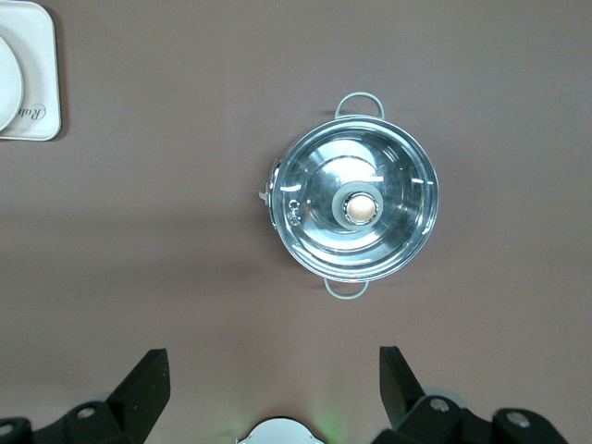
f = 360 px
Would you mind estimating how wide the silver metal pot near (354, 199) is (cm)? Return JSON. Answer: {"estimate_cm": 24.7}
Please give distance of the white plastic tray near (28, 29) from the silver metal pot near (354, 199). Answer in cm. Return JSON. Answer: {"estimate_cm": 61.0}
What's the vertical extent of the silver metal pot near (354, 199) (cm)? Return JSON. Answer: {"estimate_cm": 18.3}
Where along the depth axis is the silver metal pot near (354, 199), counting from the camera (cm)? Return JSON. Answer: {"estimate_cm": 46.6}
